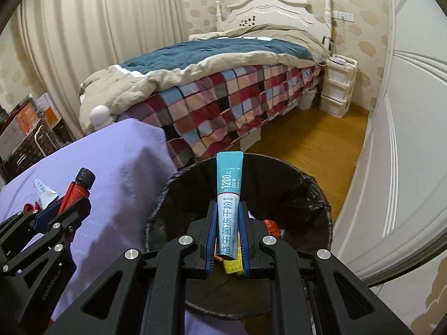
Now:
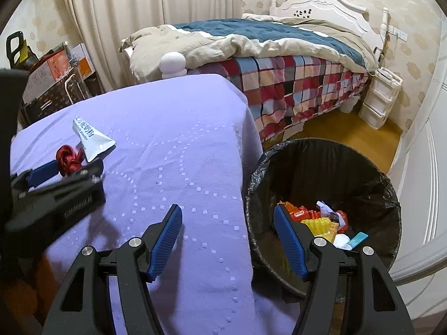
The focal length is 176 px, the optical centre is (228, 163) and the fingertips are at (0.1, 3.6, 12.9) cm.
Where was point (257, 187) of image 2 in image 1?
[156, 215]
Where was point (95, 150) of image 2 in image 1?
[47, 202]
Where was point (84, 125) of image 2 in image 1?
[39, 184]
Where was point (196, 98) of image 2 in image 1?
[105, 149]
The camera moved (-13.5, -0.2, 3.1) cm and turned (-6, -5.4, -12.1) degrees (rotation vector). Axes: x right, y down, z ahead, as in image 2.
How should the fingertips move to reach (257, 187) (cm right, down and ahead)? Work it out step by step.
Same point in image 1: (156, 215)
Lens distortion: too large to triangulate
Estimated depth ≈ 23.0 cm
Right of the camera = (x - centre x) × depth / focal length = (257 - 228) × 23.0 / 176 = 3.8 cm
Down from the camera = (y - centre y) × depth / focal length = (187 - 163) × 23.0 / 176 = 3.1 cm
From the fingertips = (right, down, depth) - fingertips = (3.8, 3.1, 23.0) - (0.1, 3.6, 12.9) = (3.7, -0.5, 10.1) cm
If I closed now, would that point be between the fingertips? no
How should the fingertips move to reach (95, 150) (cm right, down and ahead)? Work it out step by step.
Same point in image 1: (47, 202)
Lens distortion: too large to triangulate
Estimated depth ≈ 16.9 cm
Right of the camera ≈ -16.1 cm
Down from the camera ≈ -1.6 cm
From the fingertips = (right, down, depth) - fingertips = (-16.1, -1.6, 16.9) - (0.1, 3.6, 12.9) = (-16.2, -5.2, 4.0) cm
If I closed now, would that point be between the fingertips? no
